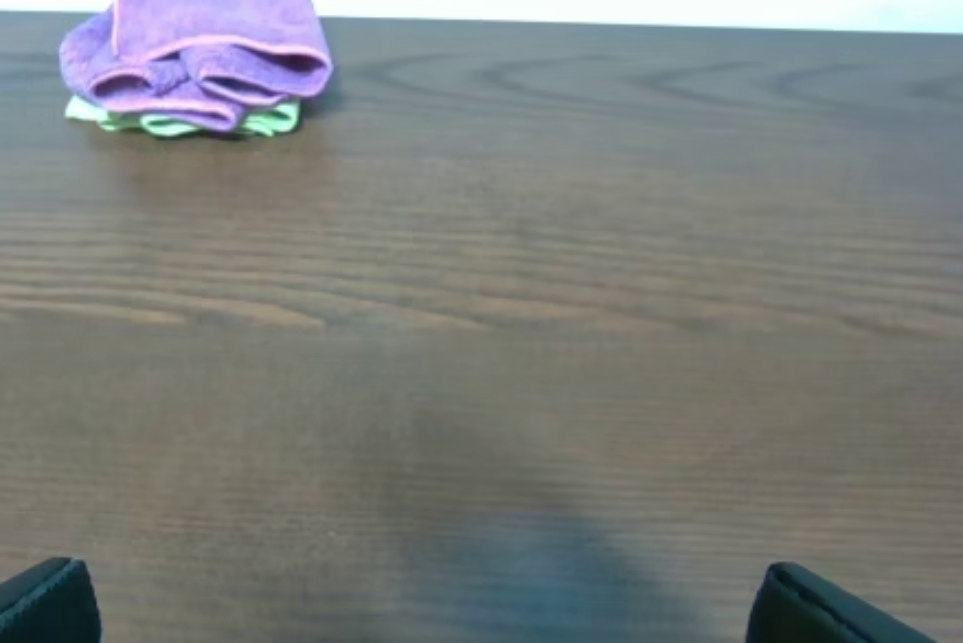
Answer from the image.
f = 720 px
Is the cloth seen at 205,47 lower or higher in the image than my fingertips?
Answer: The cloth seen at 205,47 is higher in the image.
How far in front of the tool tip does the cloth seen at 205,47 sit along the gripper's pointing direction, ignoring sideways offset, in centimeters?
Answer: Roughly 35.5 centimeters.
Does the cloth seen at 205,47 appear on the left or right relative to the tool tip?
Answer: Left, no doubt.
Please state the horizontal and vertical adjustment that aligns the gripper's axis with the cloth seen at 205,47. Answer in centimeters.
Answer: Move 11.8 centimeters to the left and 4.8 centimeters up.
